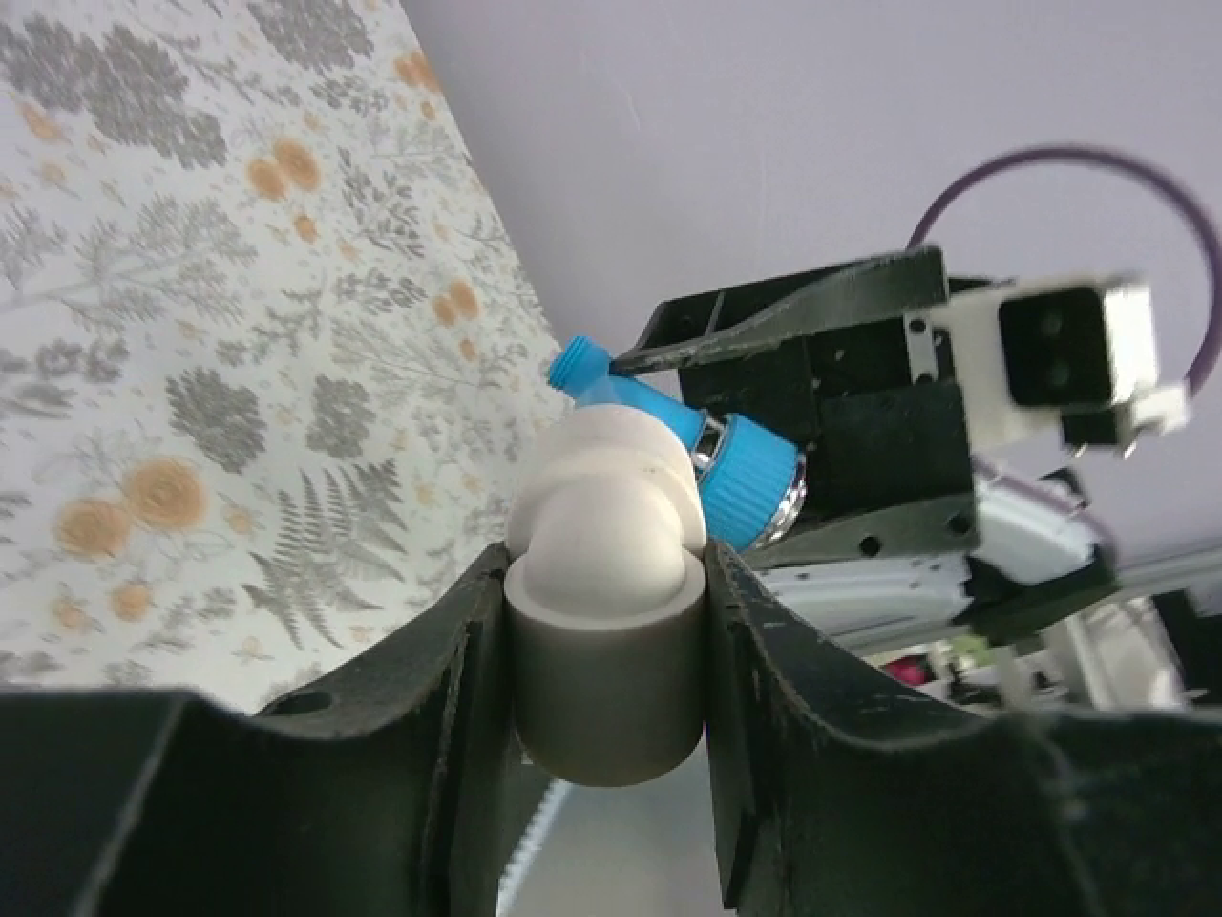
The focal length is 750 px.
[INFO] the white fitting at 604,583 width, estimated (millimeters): 31
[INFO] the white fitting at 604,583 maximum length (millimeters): 66
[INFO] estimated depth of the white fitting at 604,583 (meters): 0.11
